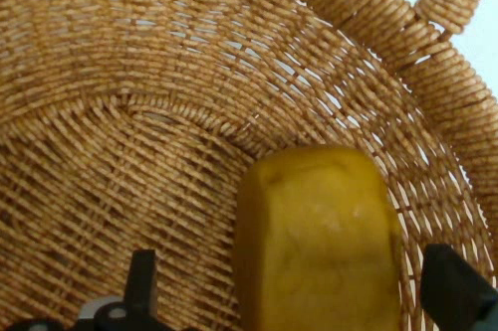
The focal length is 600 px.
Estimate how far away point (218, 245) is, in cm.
24.3
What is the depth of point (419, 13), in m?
0.19
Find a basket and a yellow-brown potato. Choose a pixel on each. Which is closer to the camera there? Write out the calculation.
Basket: pixel (75, 110), depth ≈ 24.1 cm
Yellow-brown potato: pixel (316, 246), depth ≈ 19.9 cm
Comparison: 19.9 < 24.1
Answer: yellow-brown potato
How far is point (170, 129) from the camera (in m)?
0.25
